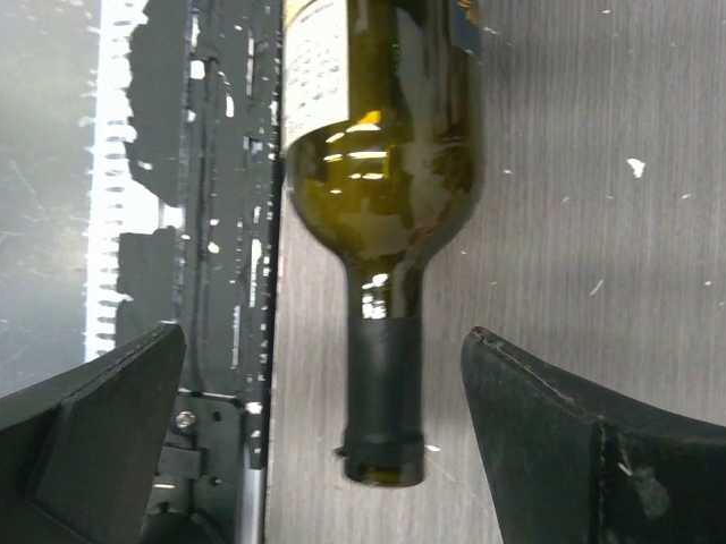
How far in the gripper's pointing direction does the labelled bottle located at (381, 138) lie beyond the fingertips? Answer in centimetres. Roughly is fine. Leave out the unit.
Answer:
5
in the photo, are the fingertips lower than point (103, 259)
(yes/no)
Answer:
Yes.
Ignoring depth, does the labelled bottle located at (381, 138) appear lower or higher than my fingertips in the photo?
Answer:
Higher.
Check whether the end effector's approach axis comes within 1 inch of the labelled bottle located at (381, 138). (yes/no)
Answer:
No.
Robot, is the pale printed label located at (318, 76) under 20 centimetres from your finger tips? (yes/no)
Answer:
Yes.
